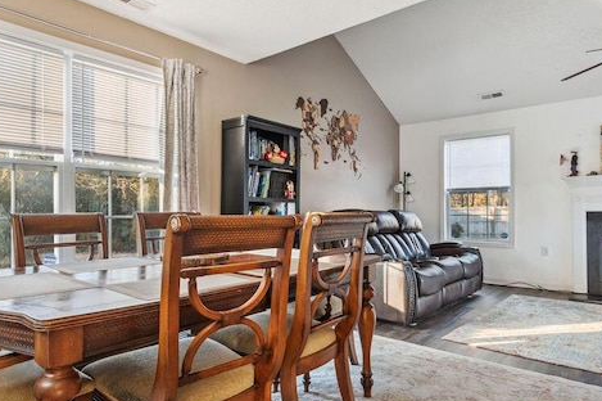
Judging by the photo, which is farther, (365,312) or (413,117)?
(413,117)

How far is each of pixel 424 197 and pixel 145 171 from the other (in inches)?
184

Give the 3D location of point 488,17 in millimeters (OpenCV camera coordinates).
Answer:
(2055, -2016, 4687)

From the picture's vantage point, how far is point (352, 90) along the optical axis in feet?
18.8

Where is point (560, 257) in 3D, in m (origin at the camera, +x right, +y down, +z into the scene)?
(3.39, 0.76, 5.50)

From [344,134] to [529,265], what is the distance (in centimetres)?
310

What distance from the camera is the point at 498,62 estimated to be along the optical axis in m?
5.23

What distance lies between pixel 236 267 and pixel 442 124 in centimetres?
608

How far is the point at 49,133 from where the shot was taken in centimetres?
267

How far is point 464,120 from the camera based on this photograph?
6.32 metres

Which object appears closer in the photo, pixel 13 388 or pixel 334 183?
pixel 13 388

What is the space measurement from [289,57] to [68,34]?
7.97ft

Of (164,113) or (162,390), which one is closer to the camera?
(162,390)

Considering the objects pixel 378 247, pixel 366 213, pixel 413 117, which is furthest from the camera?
pixel 413 117

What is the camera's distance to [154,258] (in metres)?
2.07

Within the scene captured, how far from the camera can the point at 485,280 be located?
19.6 ft

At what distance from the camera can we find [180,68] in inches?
131

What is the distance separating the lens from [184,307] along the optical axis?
121cm

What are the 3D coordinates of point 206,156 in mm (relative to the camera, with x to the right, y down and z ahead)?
(-882, -404, 3631)

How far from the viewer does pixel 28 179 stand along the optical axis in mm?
2585

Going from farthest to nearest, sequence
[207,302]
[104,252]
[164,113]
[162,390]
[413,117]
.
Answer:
1. [413,117]
2. [164,113]
3. [104,252]
4. [207,302]
5. [162,390]

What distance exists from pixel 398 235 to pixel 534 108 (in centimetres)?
267

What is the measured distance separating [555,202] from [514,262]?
3.13 ft
